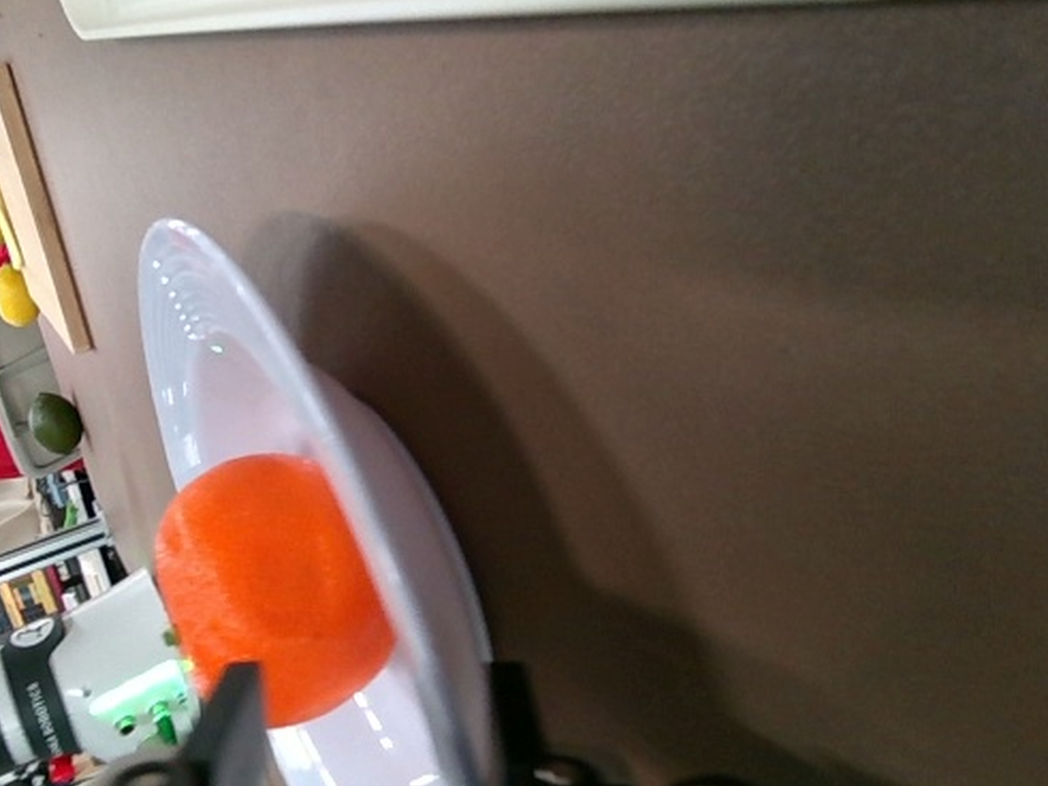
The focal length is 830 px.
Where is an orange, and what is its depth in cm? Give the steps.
Position in the image: (263, 577)
Endpoints: (216, 466), (318, 715)
Size in the image = sqrt((318 - 216)**2 + (715 - 466)**2) = 269 px
Actual size ~ 6.4 cm
Depth = focal length * actual size / size in the image = 830 * 6.4 / 269 = 19.7 cm
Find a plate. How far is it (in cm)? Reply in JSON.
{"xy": [387, 772], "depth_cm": 25.2}
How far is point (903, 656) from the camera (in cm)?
9.9
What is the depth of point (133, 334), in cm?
50.9
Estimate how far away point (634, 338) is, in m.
0.123
